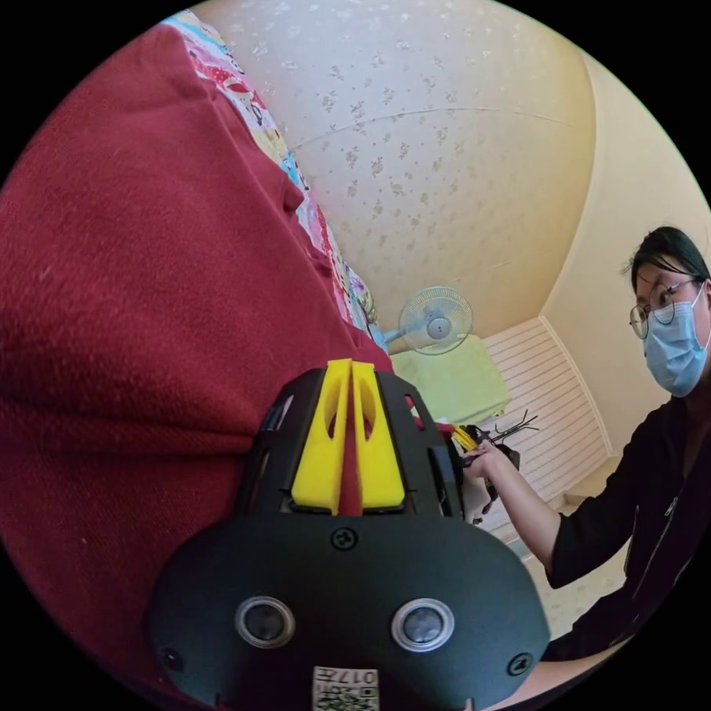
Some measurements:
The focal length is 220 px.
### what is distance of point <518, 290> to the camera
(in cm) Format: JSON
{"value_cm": 209.0}

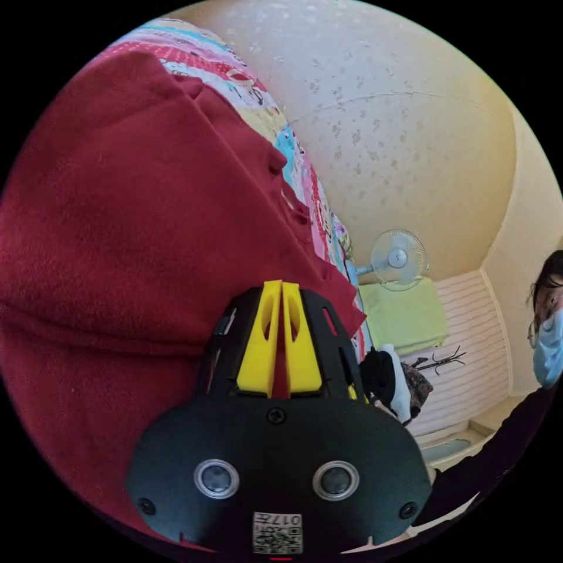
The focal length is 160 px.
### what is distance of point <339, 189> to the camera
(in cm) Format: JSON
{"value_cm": 116.5}

